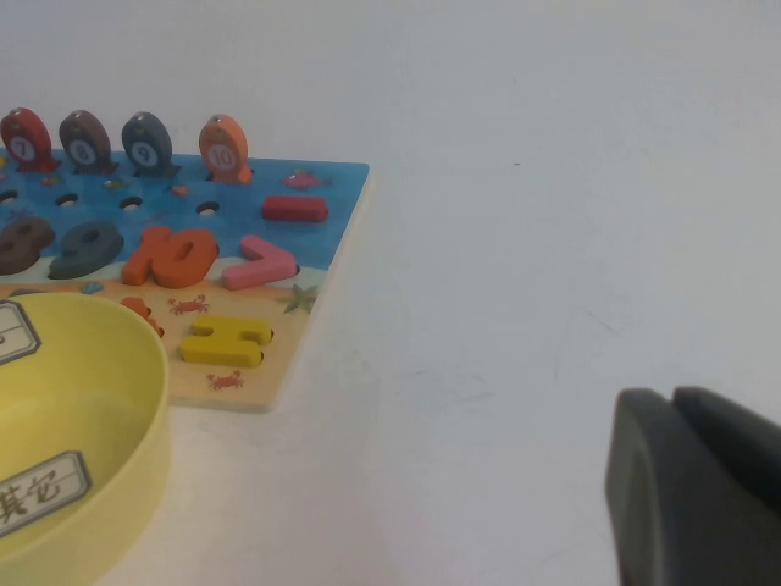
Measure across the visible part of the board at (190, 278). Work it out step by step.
Physical size ≈ 15.2 cm
Opposite edges: (29, 266), (326, 289)
Apparent size = √((326 - 29)² + (289 - 266)²) = 298 px
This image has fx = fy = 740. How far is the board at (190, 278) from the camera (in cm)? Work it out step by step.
Depth = focal length · physical size / apparent size = 740 · 15.2 / 298 = 37.7 cm
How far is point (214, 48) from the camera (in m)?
0.589
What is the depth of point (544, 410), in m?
0.281
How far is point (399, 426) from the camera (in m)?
0.281
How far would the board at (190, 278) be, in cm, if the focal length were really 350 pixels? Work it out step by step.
Depth = focal length · physical size / apparent size = 350 · 15.2 / 298 = 17.9 cm
